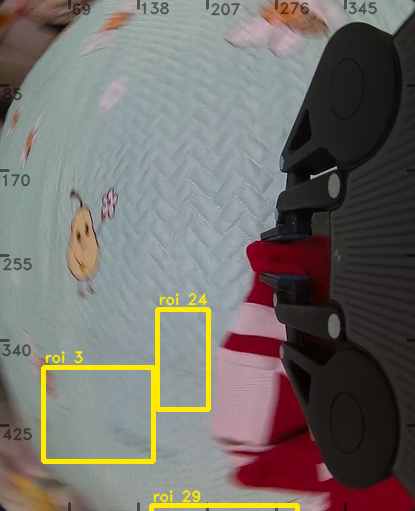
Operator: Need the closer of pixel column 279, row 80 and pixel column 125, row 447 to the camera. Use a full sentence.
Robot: Of pixel column 125, row 447 and pixel column 279, row 80, the one nearer the lens is pixel column 279, row 80.
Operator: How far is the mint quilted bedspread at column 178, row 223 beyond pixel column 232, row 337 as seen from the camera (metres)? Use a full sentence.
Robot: The depth of the mint quilted bedspread at column 178, row 223 exceeds that of pixel column 232, row 337 by 0.027 m.
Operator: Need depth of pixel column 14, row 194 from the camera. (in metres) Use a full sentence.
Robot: Seen from the camera, pixel column 14, row 194 lies at a depth of 0.438 m.
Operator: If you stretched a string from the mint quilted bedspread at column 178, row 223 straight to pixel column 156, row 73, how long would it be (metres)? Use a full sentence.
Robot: The straight-line distance between the mint quilted bedspread at column 178, row 223 and pixel column 156, row 73 is 0.189 m.
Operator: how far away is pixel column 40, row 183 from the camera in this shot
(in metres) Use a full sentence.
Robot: From the viewpoint of this photo, pixel column 40, row 183 is 0.346 m away.
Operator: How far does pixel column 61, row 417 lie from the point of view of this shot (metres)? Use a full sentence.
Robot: Measured from the camera, pixel column 61, row 417 is 0.371 m away.
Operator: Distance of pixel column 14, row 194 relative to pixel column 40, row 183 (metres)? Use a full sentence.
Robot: A string stretched from pixel column 40, row 183 to pixel column 14, row 194 would measure 0.206 m.
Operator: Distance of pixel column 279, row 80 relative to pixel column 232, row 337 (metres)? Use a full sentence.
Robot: Going straight from pixel column 232, row 337 to pixel column 279, row 80 covers 0.211 m.
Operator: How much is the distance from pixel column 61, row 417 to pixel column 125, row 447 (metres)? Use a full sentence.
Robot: As the crow flies, pixel column 61, row 417 to pixel column 125, row 447 is 0.256 m.
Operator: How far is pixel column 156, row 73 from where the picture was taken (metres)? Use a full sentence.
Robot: From where the picture was taken, pixel column 156, row 73 is about 0.215 m away.
